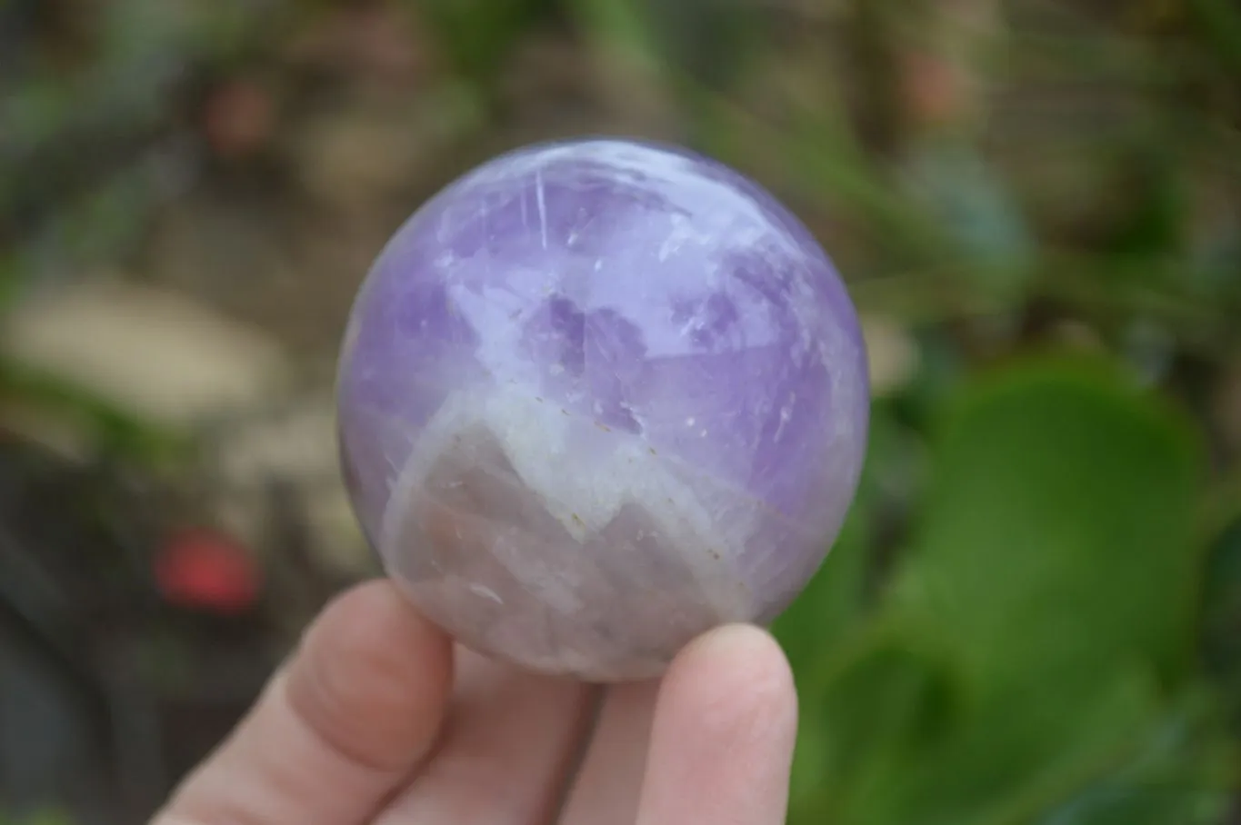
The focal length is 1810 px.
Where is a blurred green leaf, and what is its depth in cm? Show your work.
Pixel: (1060, 526)
Edge pixels: (1037, 678), (1082, 362)
Apparent size = sqrt((1082 - 1037)^2 + (678 - 362)^2) = 319 px
Real size: about 5.9 cm
Depth = focal length * real size / apparent size = 1810 * 5.9 / 319 = 33.5 cm
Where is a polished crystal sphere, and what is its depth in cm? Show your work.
Pixel: (599, 407)
Edge pixels: (458, 638), (745, 180)
Apparent size = sqrt((745 - 458)^2 + (638 - 180)^2) = 540 px
Real size: about 6.5 cm
Depth = focal length * real size / apparent size = 1810 * 6.5 / 540 = 21.8 cm
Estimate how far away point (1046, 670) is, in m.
0.335
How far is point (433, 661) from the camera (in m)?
0.254
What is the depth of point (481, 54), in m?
0.438
